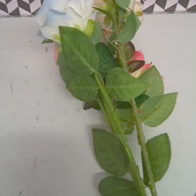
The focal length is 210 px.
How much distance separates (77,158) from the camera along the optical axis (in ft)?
0.864

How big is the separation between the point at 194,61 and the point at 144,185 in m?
0.226

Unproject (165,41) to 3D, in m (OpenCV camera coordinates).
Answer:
(0.121, -0.100, 0.407)

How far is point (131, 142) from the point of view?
28.5cm

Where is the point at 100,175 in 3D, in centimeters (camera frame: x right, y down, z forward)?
(0.0, 8.1, 25.6)

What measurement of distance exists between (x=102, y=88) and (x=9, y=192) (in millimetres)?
150

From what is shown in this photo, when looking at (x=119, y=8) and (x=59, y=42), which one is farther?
(x=119, y=8)

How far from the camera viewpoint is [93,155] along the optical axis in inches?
10.58

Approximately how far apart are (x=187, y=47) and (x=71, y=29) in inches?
9.73

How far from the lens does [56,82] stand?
32.6cm

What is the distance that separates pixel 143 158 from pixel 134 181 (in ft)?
0.081

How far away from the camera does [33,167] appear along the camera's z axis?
251 mm

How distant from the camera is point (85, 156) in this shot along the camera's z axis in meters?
0.266

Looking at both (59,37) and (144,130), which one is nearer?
(59,37)

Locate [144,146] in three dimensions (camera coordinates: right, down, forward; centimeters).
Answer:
(4.8, 4.7, 25.1)

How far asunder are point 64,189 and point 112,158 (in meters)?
0.062

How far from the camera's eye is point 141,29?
42.5cm

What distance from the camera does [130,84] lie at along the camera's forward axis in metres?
0.237

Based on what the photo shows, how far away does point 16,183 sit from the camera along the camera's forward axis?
0.786ft

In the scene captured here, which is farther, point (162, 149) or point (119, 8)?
point (119, 8)

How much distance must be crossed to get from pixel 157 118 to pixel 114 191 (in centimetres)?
9.2
